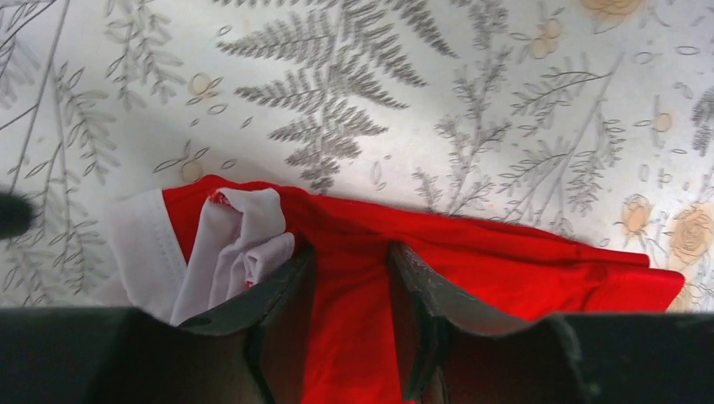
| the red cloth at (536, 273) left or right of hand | right |
